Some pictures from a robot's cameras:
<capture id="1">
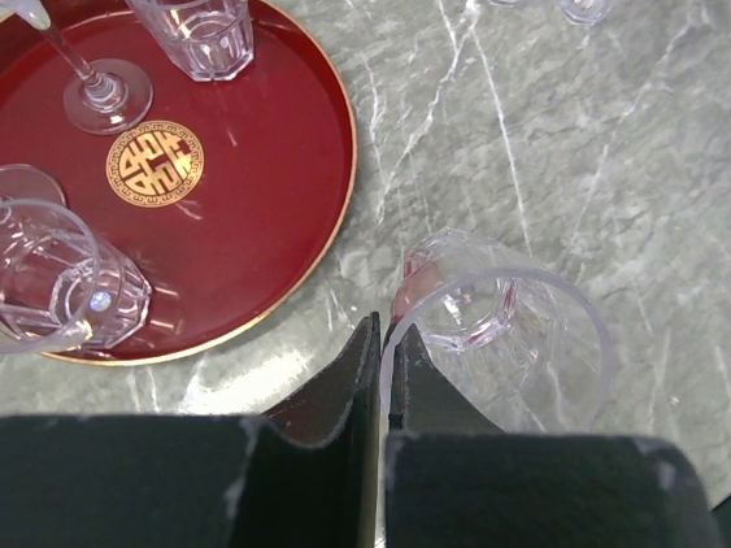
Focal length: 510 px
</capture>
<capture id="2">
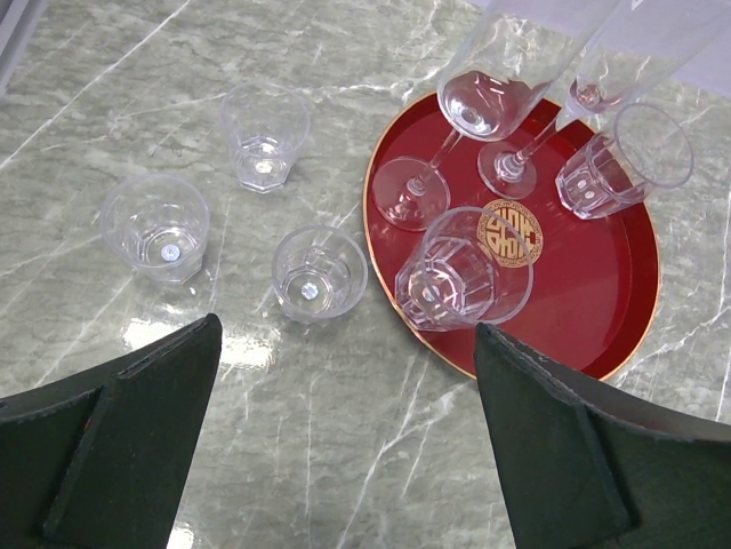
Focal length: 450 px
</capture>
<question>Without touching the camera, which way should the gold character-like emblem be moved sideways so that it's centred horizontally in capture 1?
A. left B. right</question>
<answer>B</answer>
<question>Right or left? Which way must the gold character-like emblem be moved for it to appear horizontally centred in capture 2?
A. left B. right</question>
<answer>A</answer>
